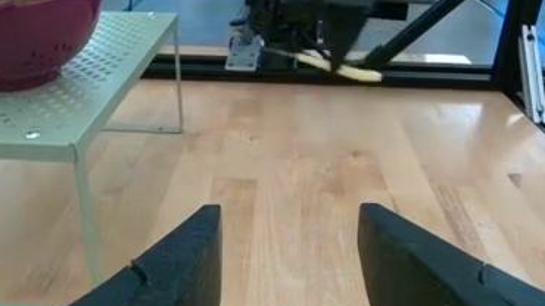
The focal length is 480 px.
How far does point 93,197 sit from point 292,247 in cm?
21.5

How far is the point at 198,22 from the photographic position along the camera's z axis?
3032 millimetres

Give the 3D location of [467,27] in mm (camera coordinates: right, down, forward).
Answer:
(1349, -877, 3357)

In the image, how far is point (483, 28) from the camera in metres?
3.327

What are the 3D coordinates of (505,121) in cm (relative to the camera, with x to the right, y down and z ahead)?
(32.3, -4.5, 67.9)

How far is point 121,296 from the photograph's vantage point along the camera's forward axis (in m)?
0.064

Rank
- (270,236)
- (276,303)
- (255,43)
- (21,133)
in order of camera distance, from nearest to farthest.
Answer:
(21,133), (276,303), (270,236), (255,43)

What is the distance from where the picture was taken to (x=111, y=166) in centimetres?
54.1

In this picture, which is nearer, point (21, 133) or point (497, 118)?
point (21, 133)

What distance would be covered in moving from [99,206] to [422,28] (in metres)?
0.544

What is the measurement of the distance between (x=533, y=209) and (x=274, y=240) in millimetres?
271

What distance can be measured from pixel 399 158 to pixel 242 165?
0.620 feet

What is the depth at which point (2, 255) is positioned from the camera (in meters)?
0.408

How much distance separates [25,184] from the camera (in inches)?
19.78

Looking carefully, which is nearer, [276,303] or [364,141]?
[276,303]

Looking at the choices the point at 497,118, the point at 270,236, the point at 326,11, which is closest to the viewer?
the point at 270,236

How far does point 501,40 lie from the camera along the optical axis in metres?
0.754

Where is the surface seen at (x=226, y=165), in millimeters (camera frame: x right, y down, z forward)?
(-55, 14, 553)

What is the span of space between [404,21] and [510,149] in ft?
1.880

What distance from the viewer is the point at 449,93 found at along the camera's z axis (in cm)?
75.7

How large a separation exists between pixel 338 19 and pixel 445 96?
25.7 cm

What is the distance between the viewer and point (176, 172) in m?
0.537

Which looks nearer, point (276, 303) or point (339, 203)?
point (276, 303)
